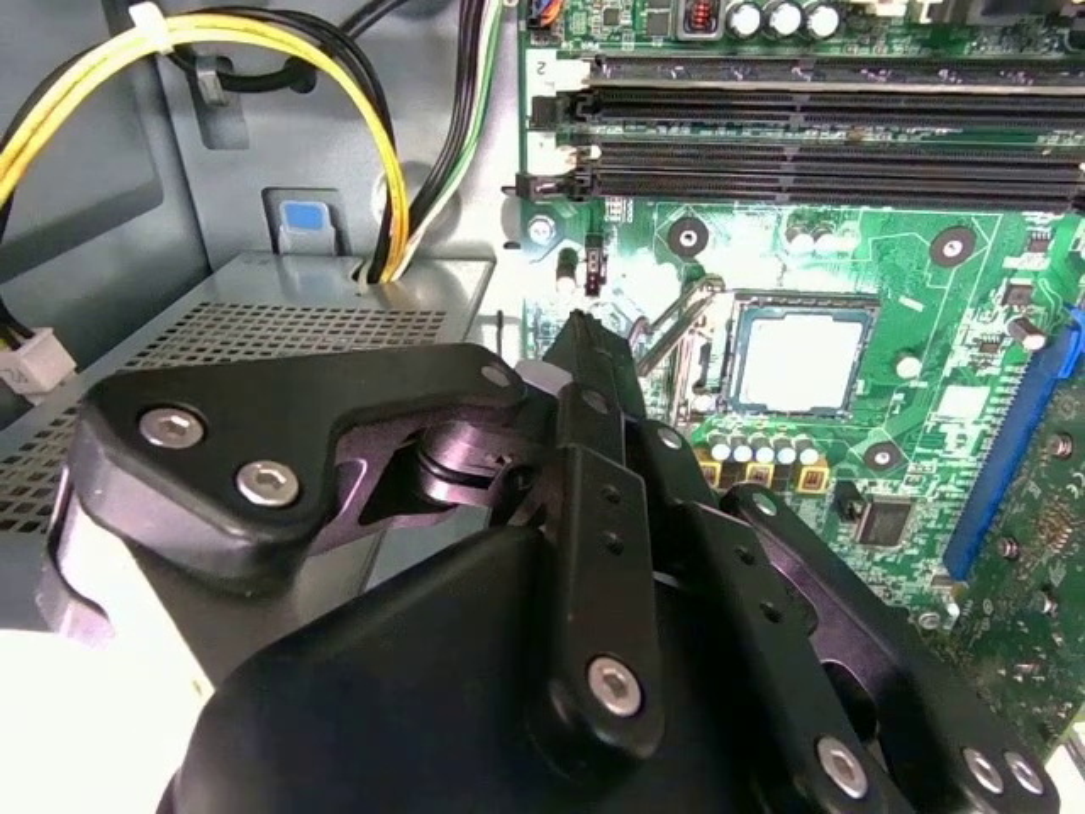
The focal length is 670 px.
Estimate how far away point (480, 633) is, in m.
0.07
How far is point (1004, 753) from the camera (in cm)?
8.4
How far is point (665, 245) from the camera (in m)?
0.20
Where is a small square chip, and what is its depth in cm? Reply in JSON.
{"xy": [887, 516], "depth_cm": 24.1}
